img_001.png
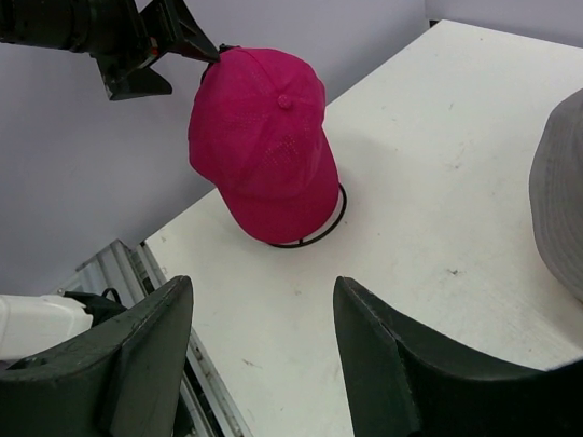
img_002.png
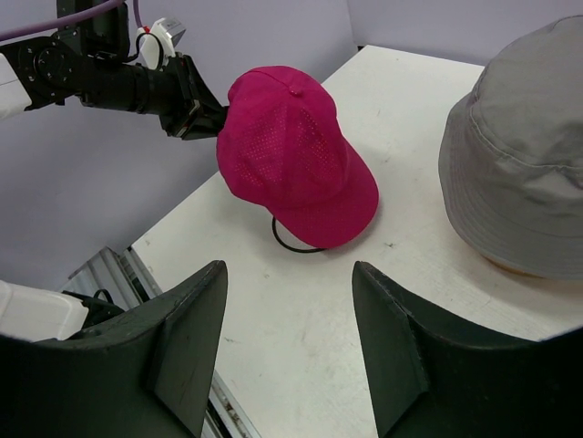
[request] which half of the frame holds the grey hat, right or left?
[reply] right
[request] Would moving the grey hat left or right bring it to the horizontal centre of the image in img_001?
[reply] left
